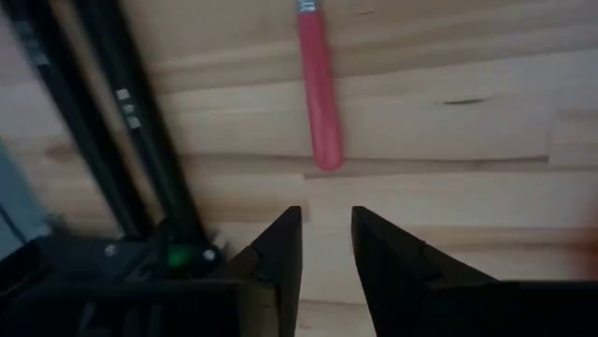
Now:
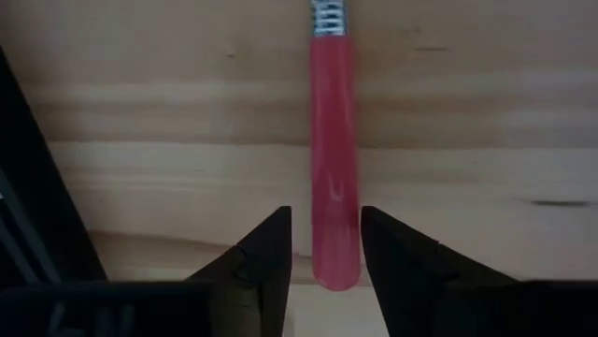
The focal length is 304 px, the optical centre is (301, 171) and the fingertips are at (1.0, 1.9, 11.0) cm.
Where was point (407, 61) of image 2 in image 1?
[356, 21]
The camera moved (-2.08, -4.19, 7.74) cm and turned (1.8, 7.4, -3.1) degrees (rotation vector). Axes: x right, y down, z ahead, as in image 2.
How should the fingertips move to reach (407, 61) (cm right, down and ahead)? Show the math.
Same point in image 1: (356, 21)
Lens distortion: small
Corrected for the turn = (356, 21) rotated by (-1.8, -7.4, 3.1) degrees = (323, 37)
Parallax in x = 323 − 407 = -84 px
Pixels from centre = 323 − 301 = 22 px
Depth = (focal length × move right − pixels from centre × move ahead) ÷ parallax = (304 × (-2.08) − 22 × 7.74) ÷ (-84) = (-632.32 − 170.28) ÷ (-84) = -802.6 ÷ (-84) = 9.6 cm
Right of the camera = (x − centre x) × depth ÷ focal length = (407 − 301) × 9.6 ÷ 304 = 3.3 cm
Down from the camera = (y − centre y) × depth ÷ focal length = (61 − 171) × 9.6 ÷ 304 = -3.5 cm
Offset = (right, down, depth) − fingertips = (3.3, -3.5, 9.6) − (1.0, 1.9, 11.0) = (2.3, -5.4, -1.4) cm
Between the fingers? no
